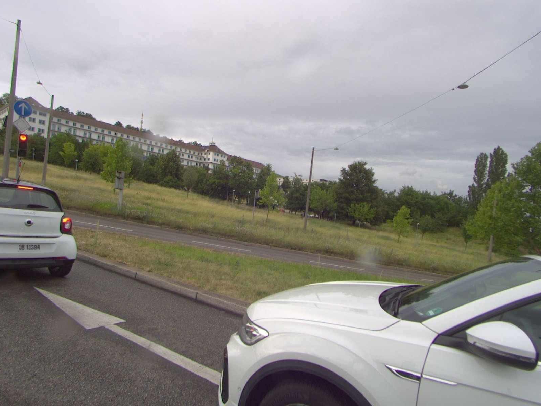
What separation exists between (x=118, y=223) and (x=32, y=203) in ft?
45.3

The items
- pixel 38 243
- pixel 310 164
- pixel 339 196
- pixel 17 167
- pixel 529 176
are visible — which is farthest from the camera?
pixel 339 196

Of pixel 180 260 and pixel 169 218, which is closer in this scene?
pixel 180 260

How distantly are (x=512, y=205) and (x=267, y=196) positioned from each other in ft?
91.4

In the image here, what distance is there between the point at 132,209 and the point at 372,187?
6511cm

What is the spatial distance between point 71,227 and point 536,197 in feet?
106

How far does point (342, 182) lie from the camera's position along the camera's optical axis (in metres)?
78.4

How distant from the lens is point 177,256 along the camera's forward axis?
31.6 ft

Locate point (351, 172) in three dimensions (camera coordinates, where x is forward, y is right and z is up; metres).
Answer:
(76.69, 18.46, 6.67)

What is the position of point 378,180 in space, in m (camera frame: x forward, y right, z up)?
(77.71, 24.69, 4.96)

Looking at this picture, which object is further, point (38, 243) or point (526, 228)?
point (526, 228)

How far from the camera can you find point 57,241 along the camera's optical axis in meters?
5.18

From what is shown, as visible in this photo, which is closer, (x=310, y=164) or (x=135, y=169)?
(x=310, y=164)

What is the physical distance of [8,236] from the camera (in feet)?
15.3

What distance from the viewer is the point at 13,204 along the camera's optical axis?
18.1ft

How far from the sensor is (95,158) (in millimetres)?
73134

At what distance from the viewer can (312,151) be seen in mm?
43212

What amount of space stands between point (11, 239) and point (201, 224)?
55.8ft

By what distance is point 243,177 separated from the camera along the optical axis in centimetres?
7923

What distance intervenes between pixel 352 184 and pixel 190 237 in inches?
2448

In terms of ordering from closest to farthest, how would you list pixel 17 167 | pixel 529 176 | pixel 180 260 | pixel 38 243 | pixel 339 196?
pixel 38 243 < pixel 180 260 < pixel 529 176 < pixel 17 167 < pixel 339 196

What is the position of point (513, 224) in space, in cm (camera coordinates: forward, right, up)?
(2749, 1951, -167)

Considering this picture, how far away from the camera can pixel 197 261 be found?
30.0 feet
